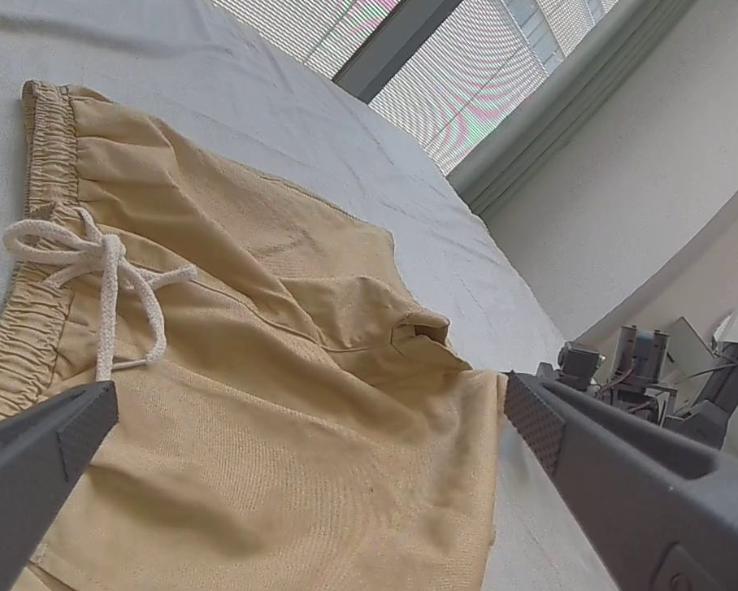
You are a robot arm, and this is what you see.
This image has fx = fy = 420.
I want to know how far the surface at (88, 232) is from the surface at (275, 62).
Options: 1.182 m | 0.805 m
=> 0.805 m
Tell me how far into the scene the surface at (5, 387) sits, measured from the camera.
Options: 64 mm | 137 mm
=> 137 mm
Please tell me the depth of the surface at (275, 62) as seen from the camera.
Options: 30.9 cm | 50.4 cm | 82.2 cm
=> 82.2 cm
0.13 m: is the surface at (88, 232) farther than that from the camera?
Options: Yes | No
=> Yes
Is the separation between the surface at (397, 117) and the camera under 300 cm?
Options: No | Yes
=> Yes
